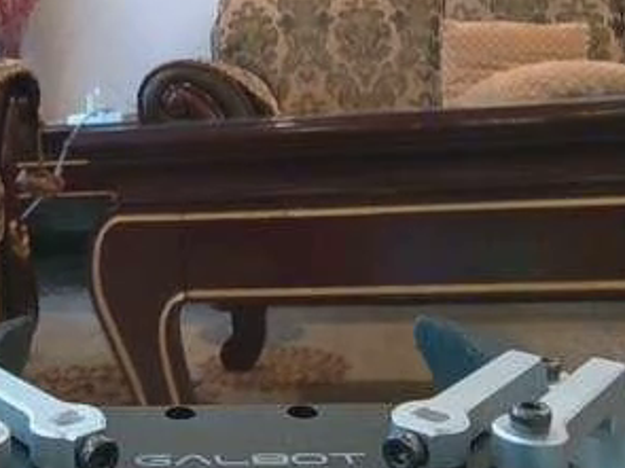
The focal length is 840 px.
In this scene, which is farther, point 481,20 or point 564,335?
point 481,20

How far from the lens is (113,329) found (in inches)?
39.20

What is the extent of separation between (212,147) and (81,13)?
2.368 metres

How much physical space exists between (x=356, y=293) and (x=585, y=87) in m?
1.334

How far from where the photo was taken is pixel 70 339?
1.955 m

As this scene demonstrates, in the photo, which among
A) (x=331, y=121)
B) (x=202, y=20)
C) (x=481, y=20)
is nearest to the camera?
(x=331, y=121)

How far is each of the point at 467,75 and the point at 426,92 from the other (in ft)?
0.479

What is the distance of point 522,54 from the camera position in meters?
2.606

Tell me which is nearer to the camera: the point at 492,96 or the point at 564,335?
the point at 564,335

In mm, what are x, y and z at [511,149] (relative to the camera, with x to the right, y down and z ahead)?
(209, -92, 930)

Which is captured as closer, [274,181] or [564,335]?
[274,181]

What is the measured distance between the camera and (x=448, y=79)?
8.575 feet

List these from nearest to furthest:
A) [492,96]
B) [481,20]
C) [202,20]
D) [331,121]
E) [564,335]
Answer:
[331,121]
[564,335]
[492,96]
[481,20]
[202,20]

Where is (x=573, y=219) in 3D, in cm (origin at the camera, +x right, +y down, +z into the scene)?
(27.5, -1.8, 94.9)

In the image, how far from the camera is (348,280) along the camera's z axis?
97.1cm

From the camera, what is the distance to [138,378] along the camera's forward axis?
1003 mm

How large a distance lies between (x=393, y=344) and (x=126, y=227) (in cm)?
102.1

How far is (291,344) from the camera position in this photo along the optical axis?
6.253 ft

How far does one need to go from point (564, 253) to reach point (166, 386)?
47.6 cm

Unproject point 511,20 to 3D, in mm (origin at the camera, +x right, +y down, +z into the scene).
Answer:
(623, -678, 2703)

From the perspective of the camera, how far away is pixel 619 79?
7.019ft

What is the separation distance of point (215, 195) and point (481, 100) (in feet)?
4.806

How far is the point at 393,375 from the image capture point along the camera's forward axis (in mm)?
1678
